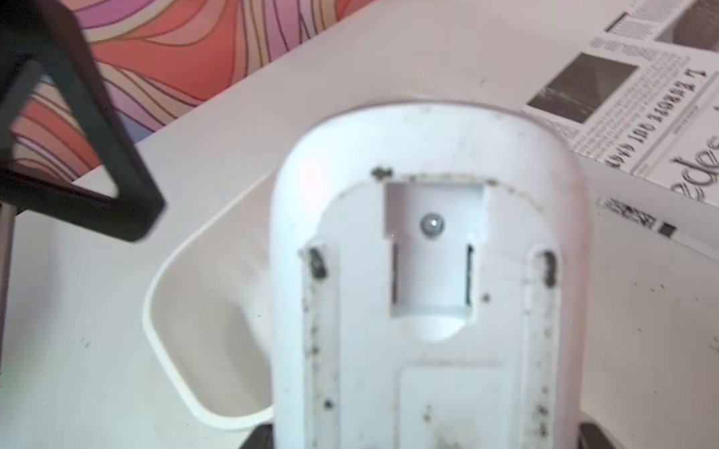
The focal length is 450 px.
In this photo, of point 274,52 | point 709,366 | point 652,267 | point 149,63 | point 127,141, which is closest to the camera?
point 127,141

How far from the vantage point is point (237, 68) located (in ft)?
2.307

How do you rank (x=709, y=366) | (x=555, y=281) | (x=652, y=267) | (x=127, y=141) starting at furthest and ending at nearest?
(x=652, y=267)
(x=709, y=366)
(x=127, y=141)
(x=555, y=281)

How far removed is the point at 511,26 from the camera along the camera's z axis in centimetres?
50.2

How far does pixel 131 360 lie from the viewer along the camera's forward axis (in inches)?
15.22

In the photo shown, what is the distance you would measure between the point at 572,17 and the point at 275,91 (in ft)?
1.230

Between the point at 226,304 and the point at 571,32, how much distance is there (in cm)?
42.3

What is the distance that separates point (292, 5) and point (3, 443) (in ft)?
1.876

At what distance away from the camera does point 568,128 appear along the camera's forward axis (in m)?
0.308

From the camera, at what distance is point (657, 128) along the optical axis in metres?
0.276

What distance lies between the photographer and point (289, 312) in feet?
0.250

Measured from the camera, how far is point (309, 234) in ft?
0.237

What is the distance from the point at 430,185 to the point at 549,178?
0.021m

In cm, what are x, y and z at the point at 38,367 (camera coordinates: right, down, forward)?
(-25.3, 10.5, 42.2)

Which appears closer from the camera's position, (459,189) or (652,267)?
(459,189)

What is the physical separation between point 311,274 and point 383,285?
1.1cm

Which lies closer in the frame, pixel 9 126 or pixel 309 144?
pixel 309 144

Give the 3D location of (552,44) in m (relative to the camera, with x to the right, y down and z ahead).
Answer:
(0.209, -0.182, 0.448)

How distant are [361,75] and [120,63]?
323mm

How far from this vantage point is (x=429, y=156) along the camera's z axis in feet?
0.239

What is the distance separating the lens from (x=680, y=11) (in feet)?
1.127

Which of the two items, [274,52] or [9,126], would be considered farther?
[274,52]

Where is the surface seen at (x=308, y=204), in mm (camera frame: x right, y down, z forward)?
(-7, -3, 73)
